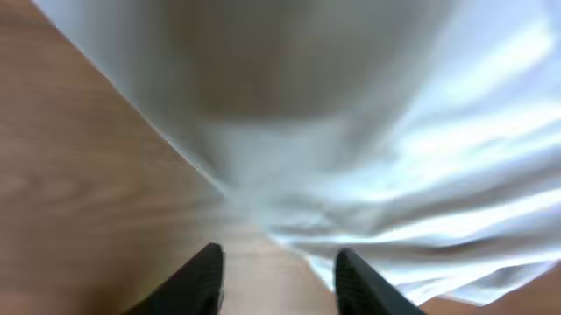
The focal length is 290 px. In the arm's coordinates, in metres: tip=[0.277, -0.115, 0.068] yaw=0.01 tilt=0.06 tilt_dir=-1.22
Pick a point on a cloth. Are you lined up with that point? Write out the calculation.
Cloth: pixel (361, 113)
Where the gripper would land: (278, 151)
Offset right in the image: about 0.044 m
Offset up in the image: about 0.024 m
Image right, in the arm's axes = (cos(yaw), sin(yaw)) = (cos(0.01), sin(0.01)) = (1.000, 0.010)
Image up, in the arm's axes = (-sin(yaw), cos(yaw)) = (-0.010, 1.000)
Move = offset right * image right + offset up * image up = 0.044 * (1.000, 0.010) + 0.024 * (-0.010, 1.000) = (0.044, 0.024) m
Target = tip + move = (0.277, -0.115) + (0.044, 0.024) = (0.321, -0.091) m
Distance to move = sqrt(0.044^2 + 0.024^2) = 0.050 m
Lined up (within 0.02 m)? 0.050 >= 0.02, so no
